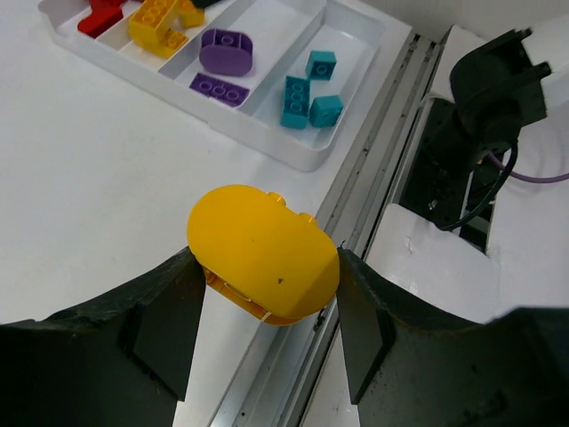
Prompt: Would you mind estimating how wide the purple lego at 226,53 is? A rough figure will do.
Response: 59 mm.

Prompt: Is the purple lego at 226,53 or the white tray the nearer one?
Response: The purple lego.

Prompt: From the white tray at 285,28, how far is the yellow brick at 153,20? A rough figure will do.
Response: 189 mm.

